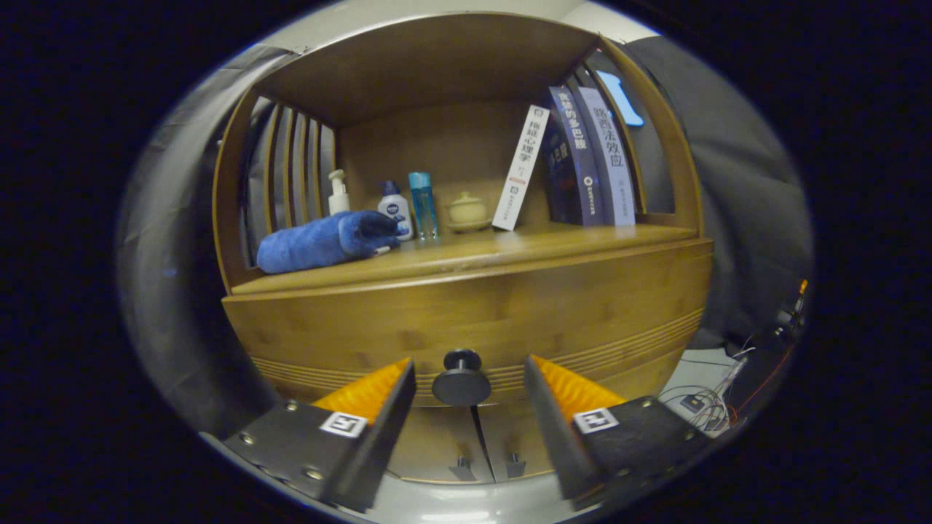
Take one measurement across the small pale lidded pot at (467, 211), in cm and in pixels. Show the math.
Physical span: about 6.7 cm
Edge pixels: (447, 215), (485, 208)
Span in the image = sqrt((485 - 447)^2 + (215 - 208)^2) = 39 px
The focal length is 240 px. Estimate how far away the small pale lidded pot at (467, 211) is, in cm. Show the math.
Depth = focal length * physical span / span in the image = 240 * 6.7 / 39 = 41.2 cm
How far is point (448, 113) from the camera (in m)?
0.442
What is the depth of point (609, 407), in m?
0.070
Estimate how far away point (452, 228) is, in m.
0.411
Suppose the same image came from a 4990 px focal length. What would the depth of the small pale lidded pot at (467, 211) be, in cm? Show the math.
Depth = focal length * physical span / span in the image = 4990 * 6.7 / 39 = 857.3 cm
